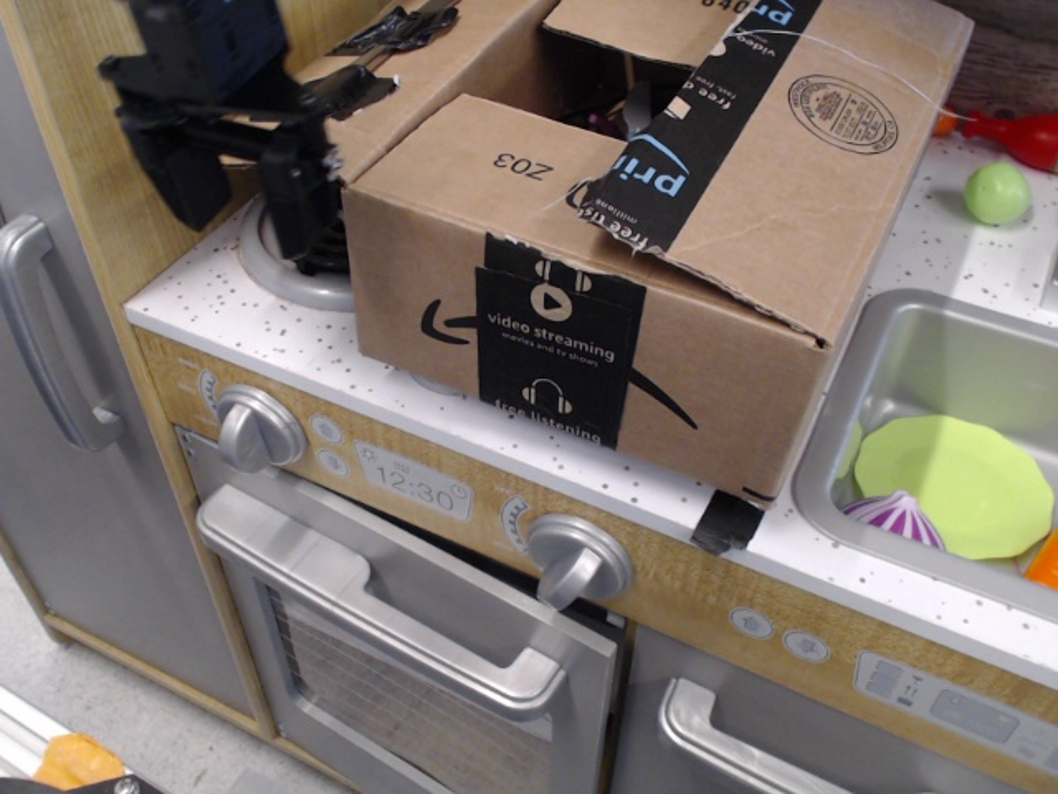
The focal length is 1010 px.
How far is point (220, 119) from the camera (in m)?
0.389
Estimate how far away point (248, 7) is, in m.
0.360
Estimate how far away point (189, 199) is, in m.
0.417
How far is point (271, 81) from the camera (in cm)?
37.0
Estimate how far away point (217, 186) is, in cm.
43.0
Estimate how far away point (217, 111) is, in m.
0.364
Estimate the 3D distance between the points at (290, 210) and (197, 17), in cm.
7.4
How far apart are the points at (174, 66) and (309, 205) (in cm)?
7.1
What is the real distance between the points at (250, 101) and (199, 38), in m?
0.028
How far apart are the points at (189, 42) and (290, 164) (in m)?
0.052
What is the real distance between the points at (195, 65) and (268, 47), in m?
0.035
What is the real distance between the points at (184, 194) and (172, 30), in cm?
8.4
